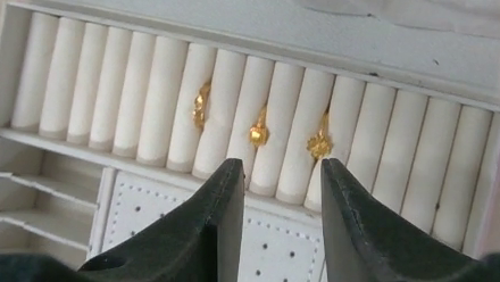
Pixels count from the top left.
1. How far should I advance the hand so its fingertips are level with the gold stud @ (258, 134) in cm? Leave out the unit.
4.8
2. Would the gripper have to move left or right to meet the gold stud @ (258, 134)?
left
